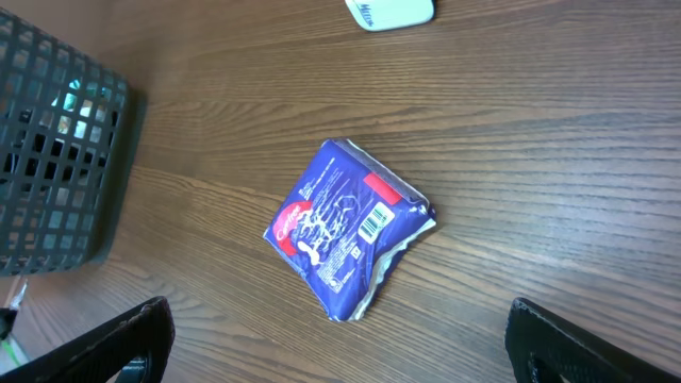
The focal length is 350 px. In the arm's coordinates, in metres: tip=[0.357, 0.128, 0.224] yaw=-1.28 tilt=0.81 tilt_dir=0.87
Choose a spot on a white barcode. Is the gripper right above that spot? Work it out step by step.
White barcode: pixel (381, 216)
Where the gripper would land: (476, 285)
Error right in the picture: about -0.062 m
Error up in the picture: about 0.056 m
Picture right, in the arm's axes = (cos(yaw), sin(yaw)) = (cos(-1.28), sin(-1.28)) = (0.287, -0.958)
Picture up, in the arm's axes = (-sin(yaw), cos(yaw)) = (0.958, 0.287)
Move = error right * picture right + error up * picture up = -0.062 * (0.287, -0.958) + 0.056 * (0.958, 0.287) = (0.036, 0.075) m
New position = tip + move = (0.357, 0.128) + (0.036, 0.075) = (0.393, 0.203) m
Distance to move = sqrt(0.036^2 + 0.075^2) = 0.083 m
Lined up (within 0.02 m)? 0.083 >= 0.02, so no
